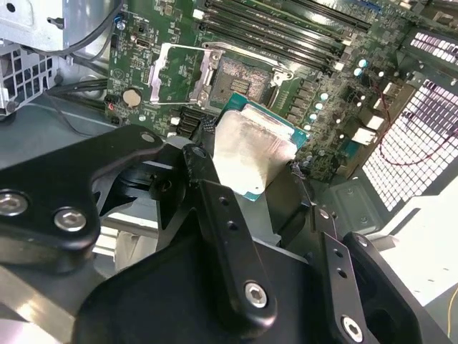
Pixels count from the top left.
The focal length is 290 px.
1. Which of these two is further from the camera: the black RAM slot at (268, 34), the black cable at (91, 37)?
The black RAM slot
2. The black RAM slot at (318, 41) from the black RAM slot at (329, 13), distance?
Around 0.026 m
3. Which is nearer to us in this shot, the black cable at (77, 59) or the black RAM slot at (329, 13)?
The black RAM slot
